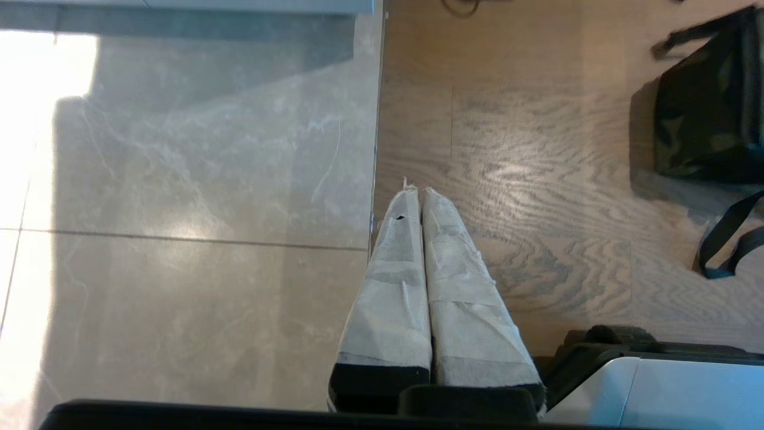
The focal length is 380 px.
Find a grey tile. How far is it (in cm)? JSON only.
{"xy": [216, 135], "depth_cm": 67.4}
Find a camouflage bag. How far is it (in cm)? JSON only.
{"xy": [709, 139], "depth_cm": 53.9}
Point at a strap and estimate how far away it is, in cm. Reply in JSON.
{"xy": [733, 224], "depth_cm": 61.2}
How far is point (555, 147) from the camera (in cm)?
66.1
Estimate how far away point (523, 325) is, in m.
0.628
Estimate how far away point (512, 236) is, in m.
0.644
